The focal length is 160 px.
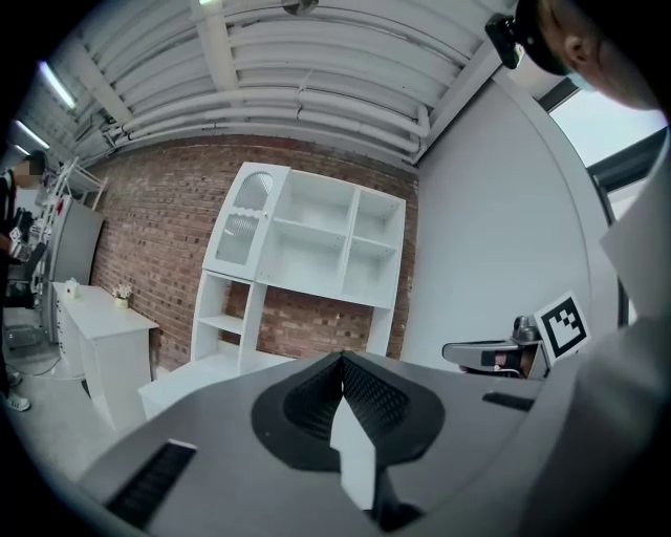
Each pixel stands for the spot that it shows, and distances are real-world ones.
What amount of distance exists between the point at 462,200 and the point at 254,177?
1.223 meters

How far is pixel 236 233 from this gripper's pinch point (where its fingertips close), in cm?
82.8

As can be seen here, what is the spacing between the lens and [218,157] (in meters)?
1.062

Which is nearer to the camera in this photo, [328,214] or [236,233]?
[236,233]

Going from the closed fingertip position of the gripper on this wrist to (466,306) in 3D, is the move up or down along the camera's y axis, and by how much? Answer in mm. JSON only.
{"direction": "down", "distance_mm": 128}

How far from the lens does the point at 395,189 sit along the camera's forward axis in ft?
4.118

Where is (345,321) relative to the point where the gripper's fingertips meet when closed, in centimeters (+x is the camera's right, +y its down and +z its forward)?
(4.5, 29.8, 93.6)

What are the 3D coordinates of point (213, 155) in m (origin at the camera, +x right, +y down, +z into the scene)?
(-1.161, -1.069, 1.056)

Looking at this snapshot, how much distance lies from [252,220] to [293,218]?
1.071 feet

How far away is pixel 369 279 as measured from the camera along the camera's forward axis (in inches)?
40.57

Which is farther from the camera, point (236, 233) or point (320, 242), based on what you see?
point (320, 242)

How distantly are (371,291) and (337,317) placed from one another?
29.1cm

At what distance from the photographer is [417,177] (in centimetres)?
132.2

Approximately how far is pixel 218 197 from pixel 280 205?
0.697 metres

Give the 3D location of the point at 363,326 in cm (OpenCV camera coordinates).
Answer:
(17.9, 39.7, 106.0)

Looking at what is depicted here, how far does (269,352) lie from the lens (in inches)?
36.84

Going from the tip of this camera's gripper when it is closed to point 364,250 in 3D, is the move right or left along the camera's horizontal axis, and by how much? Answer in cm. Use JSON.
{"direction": "right", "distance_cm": 15.4}

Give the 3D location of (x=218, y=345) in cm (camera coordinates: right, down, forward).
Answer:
(-75.3, 48.0, 80.6)

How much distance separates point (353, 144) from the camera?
120.6 cm

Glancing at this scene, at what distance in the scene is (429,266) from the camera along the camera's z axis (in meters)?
0.999

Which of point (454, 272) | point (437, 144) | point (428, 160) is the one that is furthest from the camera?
point (428, 160)

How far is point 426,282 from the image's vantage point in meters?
1.003

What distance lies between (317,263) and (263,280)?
0.364 meters

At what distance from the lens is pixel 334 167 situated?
1198 mm

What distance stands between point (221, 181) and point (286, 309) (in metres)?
1.175

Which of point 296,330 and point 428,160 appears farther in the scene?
point 428,160

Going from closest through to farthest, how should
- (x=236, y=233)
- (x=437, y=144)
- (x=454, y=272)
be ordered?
(x=236, y=233), (x=454, y=272), (x=437, y=144)
